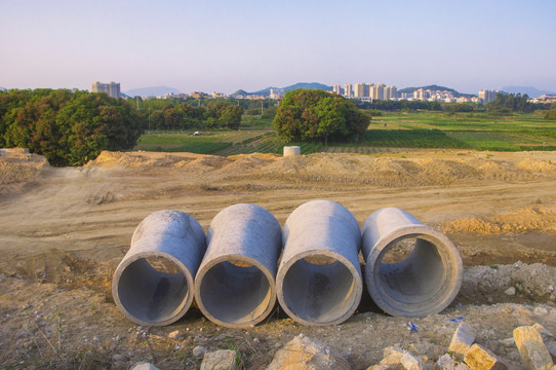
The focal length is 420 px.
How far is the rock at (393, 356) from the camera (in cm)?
537.9
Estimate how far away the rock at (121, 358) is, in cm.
610.2
